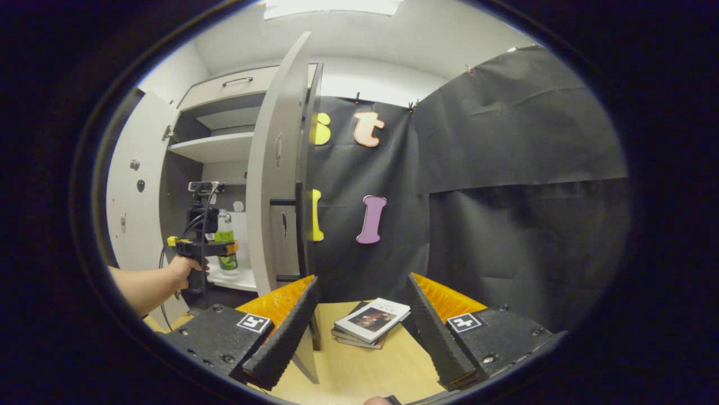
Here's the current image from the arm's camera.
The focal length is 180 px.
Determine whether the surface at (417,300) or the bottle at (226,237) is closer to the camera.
The surface at (417,300).
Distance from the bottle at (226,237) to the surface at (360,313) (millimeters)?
613 mm.
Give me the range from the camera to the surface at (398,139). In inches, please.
40 in.
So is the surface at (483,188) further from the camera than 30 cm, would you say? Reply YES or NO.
YES.
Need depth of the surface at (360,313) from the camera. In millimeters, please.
640 mm.
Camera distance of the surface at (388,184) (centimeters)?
102 cm.
